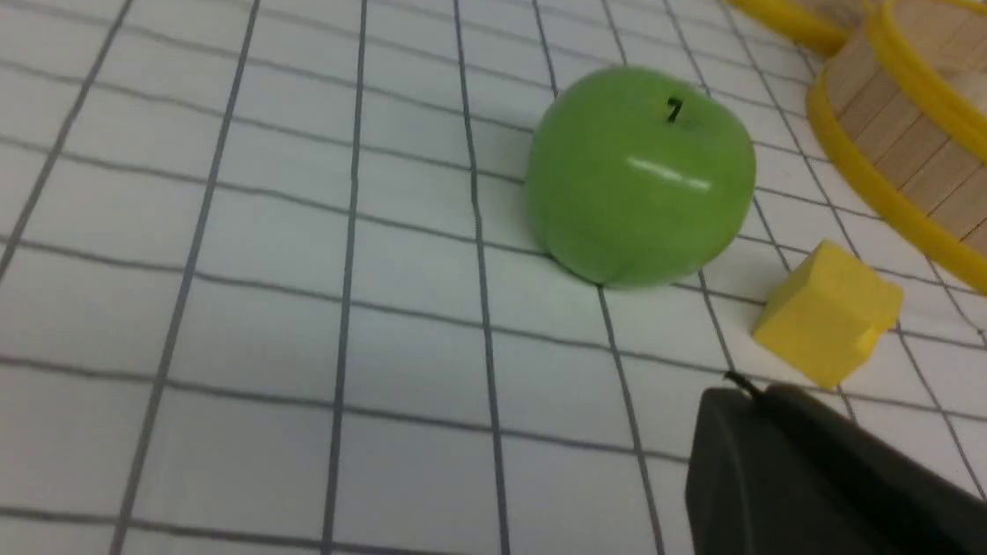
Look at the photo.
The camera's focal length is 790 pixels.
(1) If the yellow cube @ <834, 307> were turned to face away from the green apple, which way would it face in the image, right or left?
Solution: right
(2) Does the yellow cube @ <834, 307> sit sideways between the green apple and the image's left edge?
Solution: no
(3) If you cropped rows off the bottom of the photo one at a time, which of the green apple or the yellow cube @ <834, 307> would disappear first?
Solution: the yellow cube
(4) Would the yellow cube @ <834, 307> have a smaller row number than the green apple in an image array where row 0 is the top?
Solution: no
